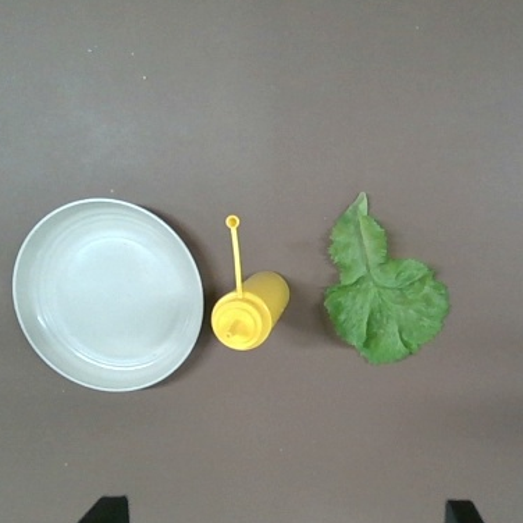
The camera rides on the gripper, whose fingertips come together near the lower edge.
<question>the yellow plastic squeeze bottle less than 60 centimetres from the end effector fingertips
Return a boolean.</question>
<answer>True</answer>
